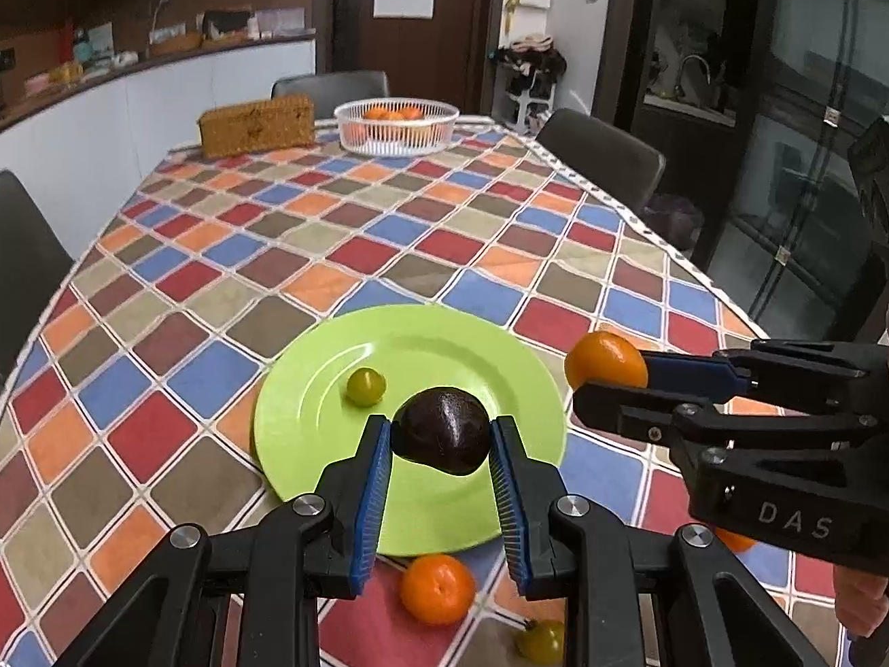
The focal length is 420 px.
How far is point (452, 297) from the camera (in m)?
0.426
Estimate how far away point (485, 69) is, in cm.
205.4
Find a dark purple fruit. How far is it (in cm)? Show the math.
Position in the image: (442, 428)
Edge pixels: (431, 466), (456, 388)
Span in the image = sqrt((456 - 431)**2 + (466 - 388)**2) = 82 px
Real span ~ 2.4 cm
Depth = focal length * real span / span in the image = 420 * 2.4 / 82 = 12.3 cm
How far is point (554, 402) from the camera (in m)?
0.300
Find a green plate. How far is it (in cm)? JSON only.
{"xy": [419, 345], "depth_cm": 35.5}
